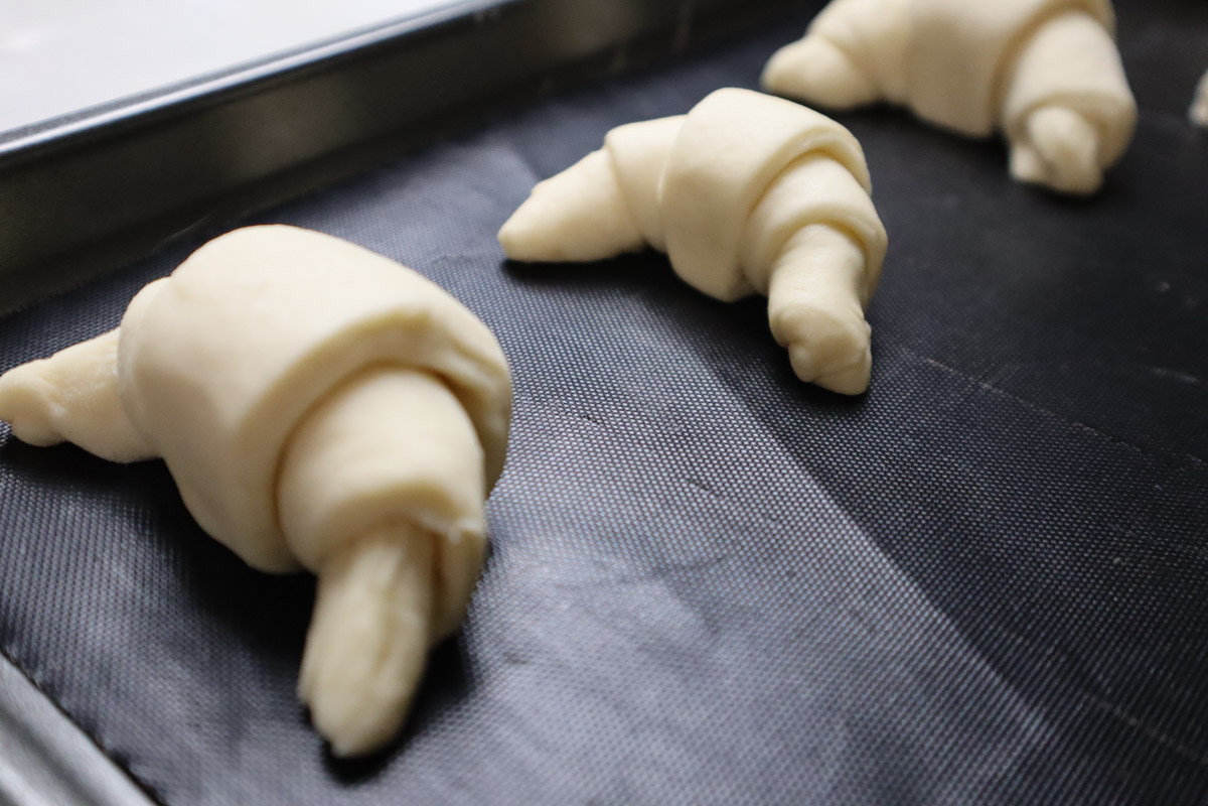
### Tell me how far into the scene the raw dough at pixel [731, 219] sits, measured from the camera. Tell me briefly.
298 mm, roughly.

